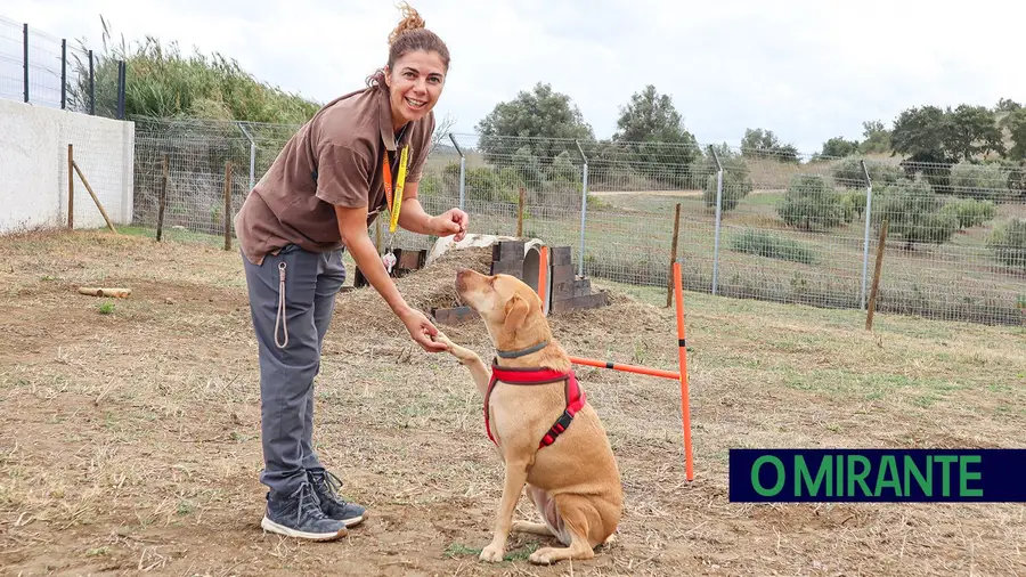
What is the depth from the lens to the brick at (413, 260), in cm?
1142.2
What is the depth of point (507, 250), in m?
10.297
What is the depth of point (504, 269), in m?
10.266
